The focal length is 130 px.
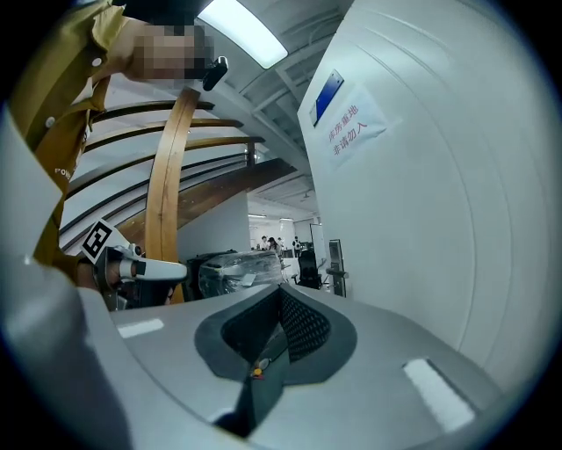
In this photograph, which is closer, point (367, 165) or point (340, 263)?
point (367, 165)

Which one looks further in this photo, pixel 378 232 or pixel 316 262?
pixel 316 262

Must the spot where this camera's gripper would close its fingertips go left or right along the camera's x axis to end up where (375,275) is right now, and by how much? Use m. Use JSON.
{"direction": "right", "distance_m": 0.307}

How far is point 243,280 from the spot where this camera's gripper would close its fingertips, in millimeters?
981

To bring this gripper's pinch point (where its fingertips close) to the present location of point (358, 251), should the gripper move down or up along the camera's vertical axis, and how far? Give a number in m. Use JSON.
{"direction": "down", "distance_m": 0.055}

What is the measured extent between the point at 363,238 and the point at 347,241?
8.4 cm

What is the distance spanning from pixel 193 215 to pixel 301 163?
71.72 inches

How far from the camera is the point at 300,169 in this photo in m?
2.240

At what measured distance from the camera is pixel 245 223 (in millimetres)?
2764

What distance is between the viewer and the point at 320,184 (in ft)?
2.100

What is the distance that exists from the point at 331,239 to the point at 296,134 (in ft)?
5.638

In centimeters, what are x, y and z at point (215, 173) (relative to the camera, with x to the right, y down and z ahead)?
(-130.0, -94.8, 236.5)

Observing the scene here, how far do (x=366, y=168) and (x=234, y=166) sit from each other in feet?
9.581

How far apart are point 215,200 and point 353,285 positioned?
97.8cm

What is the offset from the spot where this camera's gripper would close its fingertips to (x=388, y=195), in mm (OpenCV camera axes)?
(301, -126, 199)

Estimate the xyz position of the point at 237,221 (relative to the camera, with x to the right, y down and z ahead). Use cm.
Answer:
(-89.1, 0.1, 259.0)

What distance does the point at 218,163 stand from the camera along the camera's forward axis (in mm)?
2413

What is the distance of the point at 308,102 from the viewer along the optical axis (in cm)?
59.9

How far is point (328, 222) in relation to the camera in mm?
602

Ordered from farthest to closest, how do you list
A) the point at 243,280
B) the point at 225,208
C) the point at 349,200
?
1. the point at 225,208
2. the point at 243,280
3. the point at 349,200

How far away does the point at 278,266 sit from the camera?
4.255 feet

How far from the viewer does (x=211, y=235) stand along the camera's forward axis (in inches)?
80.70

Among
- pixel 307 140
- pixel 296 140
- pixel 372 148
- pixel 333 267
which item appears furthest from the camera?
pixel 296 140

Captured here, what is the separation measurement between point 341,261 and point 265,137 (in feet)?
4.911

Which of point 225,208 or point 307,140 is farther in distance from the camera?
point 225,208

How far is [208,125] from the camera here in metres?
0.820

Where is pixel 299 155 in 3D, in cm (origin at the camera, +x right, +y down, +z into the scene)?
(25.2, -98.0, 181.9)
